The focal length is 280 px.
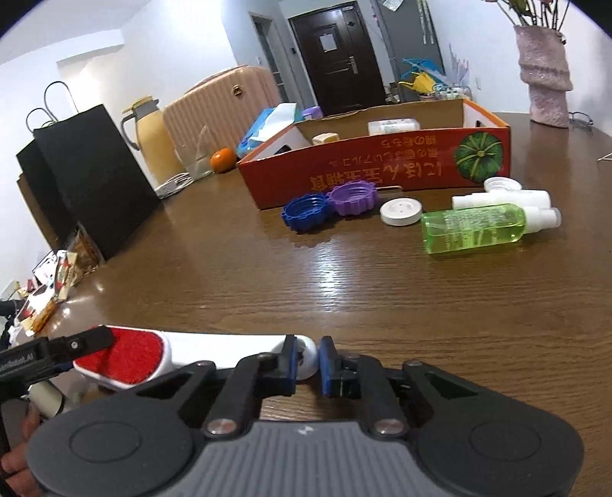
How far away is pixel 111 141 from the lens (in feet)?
1.634

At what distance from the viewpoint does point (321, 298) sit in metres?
0.214

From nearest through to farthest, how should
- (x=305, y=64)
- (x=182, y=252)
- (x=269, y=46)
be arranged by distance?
(x=182, y=252) < (x=269, y=46) < (x=305, y=64)

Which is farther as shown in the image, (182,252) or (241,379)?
(182,252)

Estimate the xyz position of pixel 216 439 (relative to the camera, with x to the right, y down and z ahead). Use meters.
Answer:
(-0.020, 0.035, 0.052)

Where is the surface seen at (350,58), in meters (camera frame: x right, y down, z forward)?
(0.706, -3.529, 3.582)

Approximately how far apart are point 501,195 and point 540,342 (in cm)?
13.5

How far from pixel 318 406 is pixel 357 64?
5.011m

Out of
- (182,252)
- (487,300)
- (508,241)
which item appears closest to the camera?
(487,300)

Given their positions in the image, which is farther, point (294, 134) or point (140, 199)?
point (140, 199)

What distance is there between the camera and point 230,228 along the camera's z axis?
1.199ft

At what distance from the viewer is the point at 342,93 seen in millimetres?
4043

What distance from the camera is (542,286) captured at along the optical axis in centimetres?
15.0

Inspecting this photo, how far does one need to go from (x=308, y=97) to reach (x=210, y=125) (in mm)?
4229

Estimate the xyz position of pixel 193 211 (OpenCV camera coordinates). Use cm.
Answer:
(-20.9, -11.9, 48.3)

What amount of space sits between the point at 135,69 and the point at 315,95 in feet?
9.749

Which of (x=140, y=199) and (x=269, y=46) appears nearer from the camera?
(x=140, y=199)

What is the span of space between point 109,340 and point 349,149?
11.54 inches

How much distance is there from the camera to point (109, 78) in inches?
93.24

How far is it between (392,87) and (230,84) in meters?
4.029

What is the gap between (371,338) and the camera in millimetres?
172

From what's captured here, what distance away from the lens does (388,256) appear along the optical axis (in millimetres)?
227

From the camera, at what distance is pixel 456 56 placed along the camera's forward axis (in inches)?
60.03
